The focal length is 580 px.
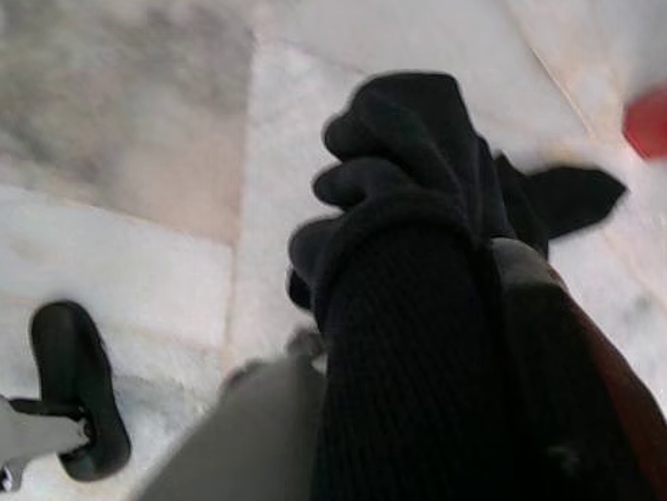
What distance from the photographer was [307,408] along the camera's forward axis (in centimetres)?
9.7

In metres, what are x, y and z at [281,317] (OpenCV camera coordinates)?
(-0.057, 0.072, 0.652)

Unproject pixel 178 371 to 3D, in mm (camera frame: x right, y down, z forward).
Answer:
(-172, 134, 666)

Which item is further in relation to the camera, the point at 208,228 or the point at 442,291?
the point at 208,228

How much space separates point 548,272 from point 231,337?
60.5cm

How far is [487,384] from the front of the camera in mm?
64

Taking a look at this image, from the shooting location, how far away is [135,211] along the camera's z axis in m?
0.659

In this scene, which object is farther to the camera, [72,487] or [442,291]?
[72,487]

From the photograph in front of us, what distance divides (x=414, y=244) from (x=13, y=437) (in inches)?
20.44

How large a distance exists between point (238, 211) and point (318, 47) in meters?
0.201

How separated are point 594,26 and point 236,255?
0.471m

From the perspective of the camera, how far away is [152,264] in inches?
26.01

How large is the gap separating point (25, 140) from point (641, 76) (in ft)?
2.271

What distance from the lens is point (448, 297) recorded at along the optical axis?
0.071 m

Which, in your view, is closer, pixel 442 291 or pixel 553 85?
pixel 442 291

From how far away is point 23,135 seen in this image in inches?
26.22

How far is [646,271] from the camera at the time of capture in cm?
61.3

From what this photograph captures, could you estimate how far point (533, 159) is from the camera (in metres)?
0.619

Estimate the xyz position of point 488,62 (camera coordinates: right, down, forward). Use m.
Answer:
(0.171, -0.209, 0.618)

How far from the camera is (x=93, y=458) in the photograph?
63.6cm
